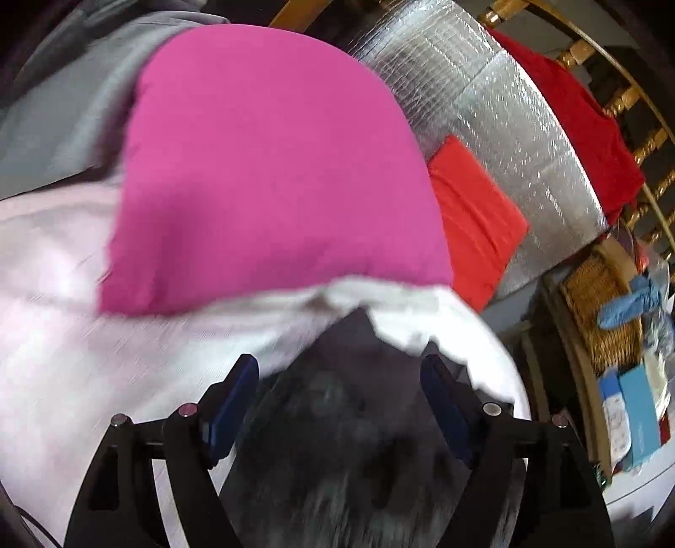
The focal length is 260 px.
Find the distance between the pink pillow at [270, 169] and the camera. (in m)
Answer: Somewhere near 0.172 m.
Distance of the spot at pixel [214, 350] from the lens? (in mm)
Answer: I'd estimate 182 mm.
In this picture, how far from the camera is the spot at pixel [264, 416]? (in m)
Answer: 0.161 m.
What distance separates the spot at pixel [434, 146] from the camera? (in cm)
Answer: About 61.0 cm.
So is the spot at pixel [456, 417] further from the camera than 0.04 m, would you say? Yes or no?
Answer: yes
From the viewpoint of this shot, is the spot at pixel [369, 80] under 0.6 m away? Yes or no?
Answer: yes
